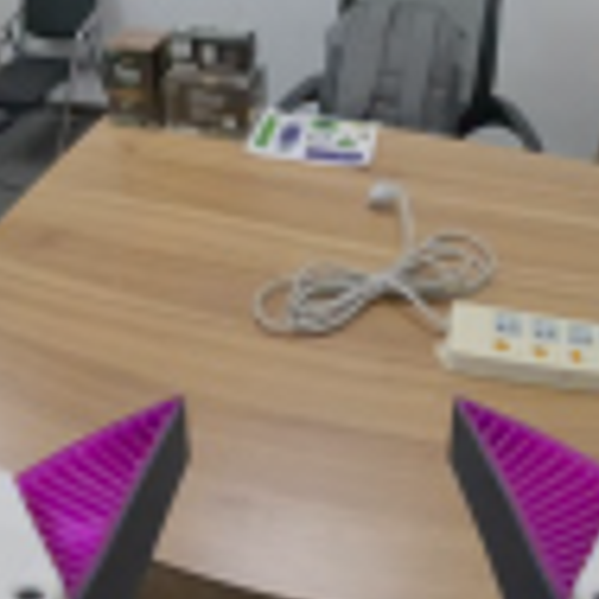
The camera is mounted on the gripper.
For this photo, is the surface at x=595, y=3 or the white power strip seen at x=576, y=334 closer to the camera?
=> white power strip seen at x=576, y=334
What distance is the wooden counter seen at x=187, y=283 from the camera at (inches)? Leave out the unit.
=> 25.0
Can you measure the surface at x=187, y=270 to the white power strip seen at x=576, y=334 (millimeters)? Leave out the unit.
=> 441
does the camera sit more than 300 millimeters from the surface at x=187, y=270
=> yes
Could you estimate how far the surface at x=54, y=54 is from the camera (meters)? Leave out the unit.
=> 2.057
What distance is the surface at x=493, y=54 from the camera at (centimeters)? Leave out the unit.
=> 122.7
